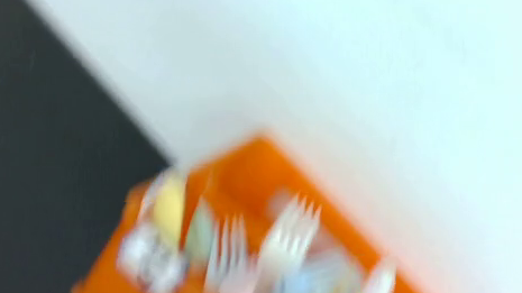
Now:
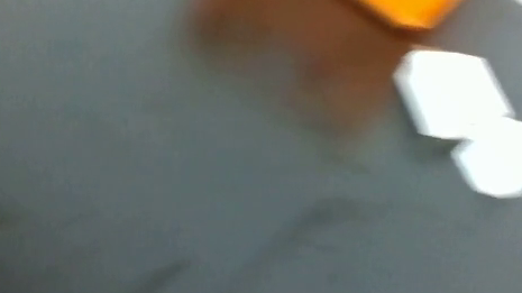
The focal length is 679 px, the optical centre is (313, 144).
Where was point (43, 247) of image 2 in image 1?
out of view
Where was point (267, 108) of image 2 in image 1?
out of view
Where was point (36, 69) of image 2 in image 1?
out of view
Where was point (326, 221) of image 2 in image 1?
out of view
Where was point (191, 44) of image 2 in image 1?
out of view
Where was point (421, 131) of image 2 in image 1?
out of view
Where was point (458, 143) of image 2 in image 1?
out of view
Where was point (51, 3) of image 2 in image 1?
out of view
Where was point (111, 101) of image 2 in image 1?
out of view
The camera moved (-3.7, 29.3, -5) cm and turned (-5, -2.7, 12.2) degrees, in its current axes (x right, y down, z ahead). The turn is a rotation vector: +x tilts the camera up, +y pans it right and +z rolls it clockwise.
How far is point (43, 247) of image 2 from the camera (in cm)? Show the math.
Same point in image 1: out of view, so can't triangulate
Depth ≈ 29.5 cm
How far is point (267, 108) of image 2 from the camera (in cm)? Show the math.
Same point in image 1: out of view, so can't triangulate
Depth ≈ 40.1 cm
